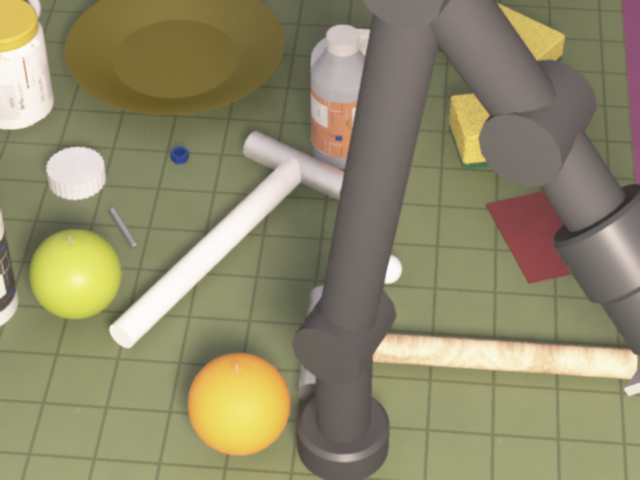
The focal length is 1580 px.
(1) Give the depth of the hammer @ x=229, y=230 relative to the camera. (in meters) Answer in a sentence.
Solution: The estimated depth of the hammer @ x=229, y=230 from the camera is 1.42 meters.
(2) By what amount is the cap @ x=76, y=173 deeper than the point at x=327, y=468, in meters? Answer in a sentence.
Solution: The camera's distance to the cap @ x=76, y=173 is greater than its distance to the point at x=327, y=468 by 0.24 meters.
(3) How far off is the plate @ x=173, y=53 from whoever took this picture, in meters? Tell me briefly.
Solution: The depth of the plate @ x=173, y=53 is 1.63 meters.
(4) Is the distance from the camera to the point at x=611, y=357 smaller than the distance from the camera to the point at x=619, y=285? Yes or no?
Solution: no
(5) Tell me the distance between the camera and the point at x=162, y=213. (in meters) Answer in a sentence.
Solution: The point at x=162, y=213 appears at a camera distance of 1.47 meters.
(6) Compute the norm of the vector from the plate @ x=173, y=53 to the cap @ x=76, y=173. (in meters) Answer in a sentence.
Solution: Going straight from the plate @ x=173, y=53 to the cap @ x=76, y=173 covers 0.21 meters.
